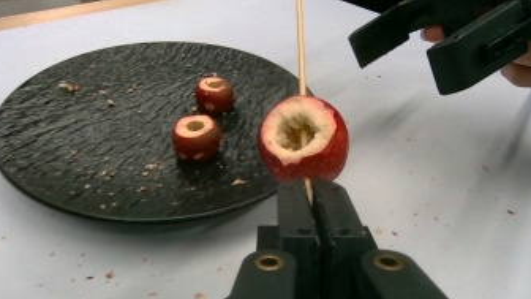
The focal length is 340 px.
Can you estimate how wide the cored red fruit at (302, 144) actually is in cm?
Approximately 2.5 cm.

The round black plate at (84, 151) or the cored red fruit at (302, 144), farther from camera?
The round black plate.

